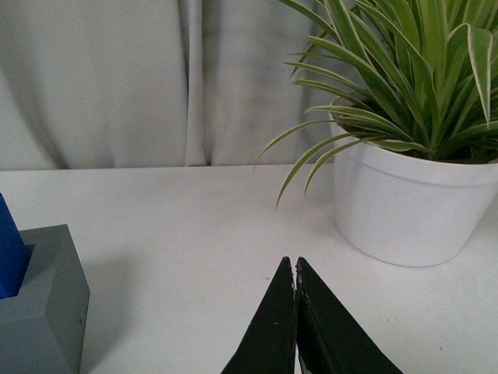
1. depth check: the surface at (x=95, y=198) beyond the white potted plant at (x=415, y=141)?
yes
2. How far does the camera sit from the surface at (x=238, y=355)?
The depth at the surface at (x=238, y=355) is 65 mm.
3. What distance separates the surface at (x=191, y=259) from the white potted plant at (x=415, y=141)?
The Euclidean distance from the surface at (x=191, y=259) to the white potted plant at (x=415, y=141) measures 255 mm.
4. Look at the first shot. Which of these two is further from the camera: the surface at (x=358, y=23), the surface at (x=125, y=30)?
Of the surface at (x=358, y=23) and the surface at (x=125, y=30), the camera is farther from the surface at (x=125, y=30).
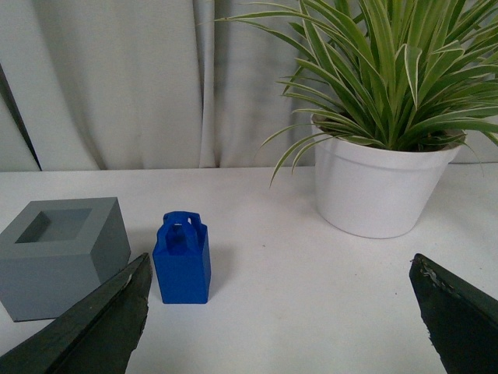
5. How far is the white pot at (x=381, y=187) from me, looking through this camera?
The picture puts the white pot at (x=381, y=187) at a depth of 360 mm.
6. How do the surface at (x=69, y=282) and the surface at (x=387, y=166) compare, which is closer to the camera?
Between the surface at (x=69, y=282) and the surface at (x=387, y=166), the one closer to the camera is the surface at (x=69, y=282).
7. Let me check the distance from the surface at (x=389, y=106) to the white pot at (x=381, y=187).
The white pot at (x=381, y=187) lies at a distance from the surface at (x=389, y=106) of about 93 mm.
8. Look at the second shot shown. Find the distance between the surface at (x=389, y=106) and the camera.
The depth of the surface at (x=389, y=106) is 355 mm.
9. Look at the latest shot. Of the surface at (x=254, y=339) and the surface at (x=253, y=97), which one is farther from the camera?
Between the surface at (x=253, y=97) and the surface at (x=254, y=339), the object deeper in the scene is the surface at (x=253, y=97).
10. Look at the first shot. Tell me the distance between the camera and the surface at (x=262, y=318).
The estimated depth of the surface at (x=262, y=318) from the camera is 74 mm.
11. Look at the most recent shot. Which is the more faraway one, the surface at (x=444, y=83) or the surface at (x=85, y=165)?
Looking at the surface at (x=444, y=83) and the surface at (x=85, y=165), the one further back is the surface at (x=85, y=165).
